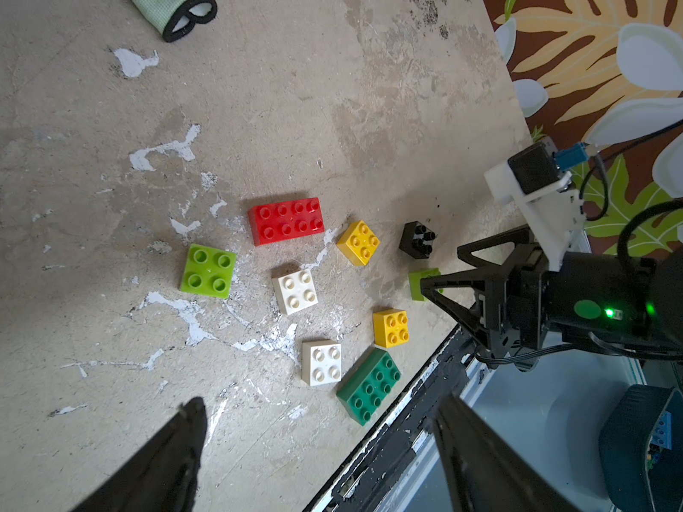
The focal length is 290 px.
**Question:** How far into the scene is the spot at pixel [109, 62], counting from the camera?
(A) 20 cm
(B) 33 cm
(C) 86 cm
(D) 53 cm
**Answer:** (A)

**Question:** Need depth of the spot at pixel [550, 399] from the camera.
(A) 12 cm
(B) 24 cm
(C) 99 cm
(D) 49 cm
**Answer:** (D)

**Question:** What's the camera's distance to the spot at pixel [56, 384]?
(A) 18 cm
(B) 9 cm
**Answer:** (A)

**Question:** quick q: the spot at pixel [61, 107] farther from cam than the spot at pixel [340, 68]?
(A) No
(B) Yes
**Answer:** (A)

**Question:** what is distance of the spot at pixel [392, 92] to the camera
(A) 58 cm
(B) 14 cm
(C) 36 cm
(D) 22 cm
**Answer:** (C)

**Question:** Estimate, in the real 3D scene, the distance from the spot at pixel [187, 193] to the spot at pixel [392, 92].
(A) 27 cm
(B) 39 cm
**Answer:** (A)

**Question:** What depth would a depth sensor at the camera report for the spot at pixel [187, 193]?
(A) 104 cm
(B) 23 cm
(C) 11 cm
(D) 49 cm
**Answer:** (B)

